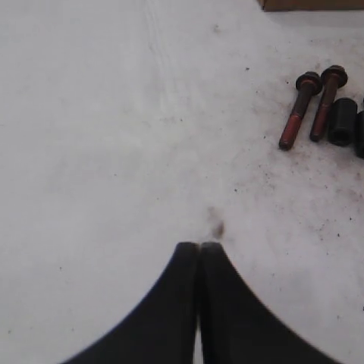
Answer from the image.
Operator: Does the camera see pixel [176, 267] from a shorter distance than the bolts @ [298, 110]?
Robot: Yep
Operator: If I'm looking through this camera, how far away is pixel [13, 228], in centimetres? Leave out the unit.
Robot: 20.4
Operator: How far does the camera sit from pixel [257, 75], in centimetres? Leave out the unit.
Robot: 30.3
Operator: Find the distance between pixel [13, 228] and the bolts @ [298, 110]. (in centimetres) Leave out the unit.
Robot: 20.3
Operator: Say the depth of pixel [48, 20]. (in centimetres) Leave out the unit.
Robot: 31.1
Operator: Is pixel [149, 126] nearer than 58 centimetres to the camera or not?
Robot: Yep
